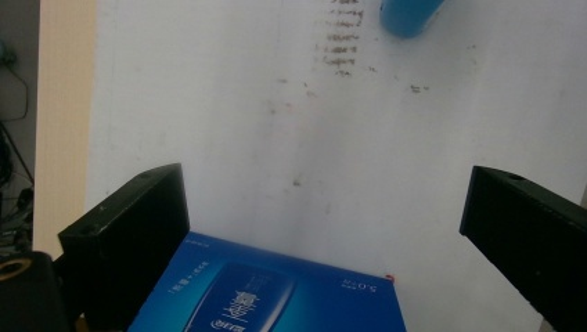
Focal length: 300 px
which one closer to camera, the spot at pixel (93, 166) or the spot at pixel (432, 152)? the spot at pixel (432, 152)
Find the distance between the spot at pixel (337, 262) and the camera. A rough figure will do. about 0.31 meters
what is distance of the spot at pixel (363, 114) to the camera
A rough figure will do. about 0.29 meters
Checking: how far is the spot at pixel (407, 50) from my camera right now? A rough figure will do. about 0.27 meters
